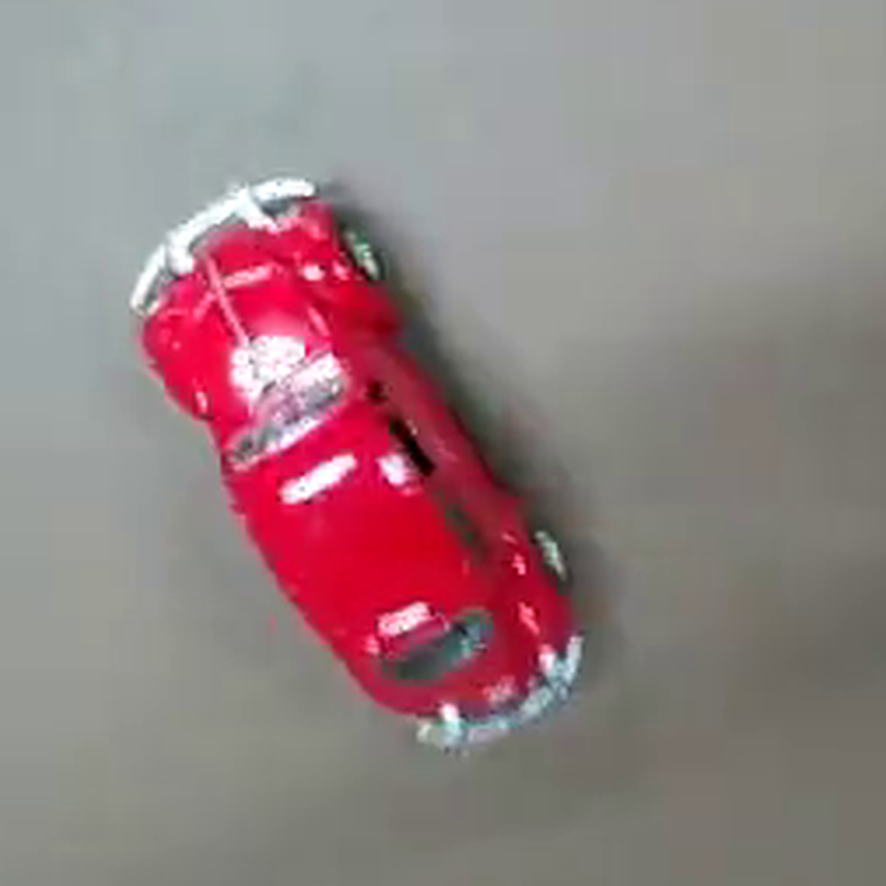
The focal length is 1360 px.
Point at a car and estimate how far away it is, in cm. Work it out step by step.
Position in the image: (355, 474)
Opposite edges: (203, 208), (518, 725)
Span in the image = √((518 - 203)² + (725 - 208)²) = 605 px
Real span ≈ 11.7 cm
Distance from the camera = focal length · real span / span in the image = 1360 · 11.7 / 605 = 26.3 cm
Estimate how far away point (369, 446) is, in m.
0.249
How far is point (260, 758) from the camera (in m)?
0.294
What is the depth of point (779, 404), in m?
0.269
